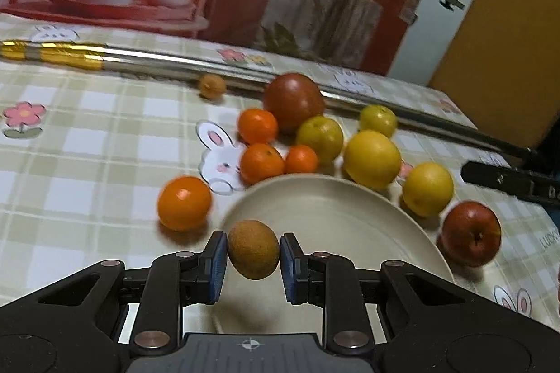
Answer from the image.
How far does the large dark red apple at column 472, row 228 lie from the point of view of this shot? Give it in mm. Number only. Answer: 252
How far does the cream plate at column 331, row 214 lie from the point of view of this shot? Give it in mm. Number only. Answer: 268
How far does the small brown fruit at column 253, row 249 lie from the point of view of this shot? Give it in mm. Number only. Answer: 140
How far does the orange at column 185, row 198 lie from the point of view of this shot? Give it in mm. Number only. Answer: 212
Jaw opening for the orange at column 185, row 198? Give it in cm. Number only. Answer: 3.6
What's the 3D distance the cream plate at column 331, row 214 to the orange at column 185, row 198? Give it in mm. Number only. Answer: 123
